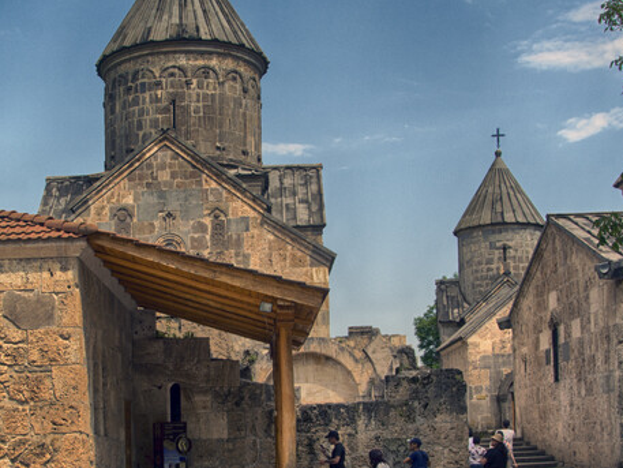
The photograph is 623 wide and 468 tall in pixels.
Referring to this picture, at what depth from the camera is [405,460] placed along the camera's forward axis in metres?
17.2

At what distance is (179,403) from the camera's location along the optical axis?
1660 cm

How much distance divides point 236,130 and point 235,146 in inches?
21.1

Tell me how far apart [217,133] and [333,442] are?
2047 cm

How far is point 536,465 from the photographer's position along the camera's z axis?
2358 cm

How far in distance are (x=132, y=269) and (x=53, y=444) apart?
2374mm

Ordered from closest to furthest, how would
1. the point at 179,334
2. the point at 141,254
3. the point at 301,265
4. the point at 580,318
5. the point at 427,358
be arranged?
the point at 141,254 < the point at 179,334 < the point at 580,318 < the point at 301,265 < the point at 427,358

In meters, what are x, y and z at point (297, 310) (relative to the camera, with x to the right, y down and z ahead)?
(-0.16, 0.90, 12.56)

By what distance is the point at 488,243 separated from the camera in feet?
175

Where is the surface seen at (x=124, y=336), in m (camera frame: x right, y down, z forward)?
(-2.74, 1.50, 15.43)

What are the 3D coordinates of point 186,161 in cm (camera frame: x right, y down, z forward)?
(-348, -201, 2940)

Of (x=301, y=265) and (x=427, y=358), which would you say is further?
(x=427, y=358)

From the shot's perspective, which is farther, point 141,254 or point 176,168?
point 176,168

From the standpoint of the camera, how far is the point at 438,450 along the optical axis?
17669mm

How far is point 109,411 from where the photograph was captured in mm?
13431

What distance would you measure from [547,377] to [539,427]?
139 cm

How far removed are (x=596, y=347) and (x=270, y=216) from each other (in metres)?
10.5

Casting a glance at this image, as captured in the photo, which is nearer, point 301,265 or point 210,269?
point 210,269

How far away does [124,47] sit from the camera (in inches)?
1361

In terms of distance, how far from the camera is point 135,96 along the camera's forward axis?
113 ft

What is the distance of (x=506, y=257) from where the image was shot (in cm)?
5266

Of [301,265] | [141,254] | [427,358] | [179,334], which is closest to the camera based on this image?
[141,254]

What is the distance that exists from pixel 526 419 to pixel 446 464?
364 inches
